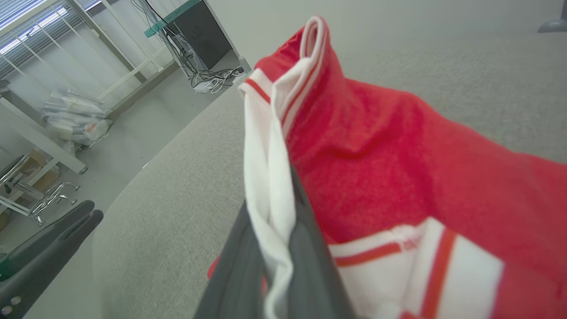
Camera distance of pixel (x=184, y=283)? approximately 18.5cm
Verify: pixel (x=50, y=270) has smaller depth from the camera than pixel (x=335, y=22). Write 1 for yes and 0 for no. 1
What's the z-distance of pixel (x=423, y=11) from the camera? approximately 49.0cm
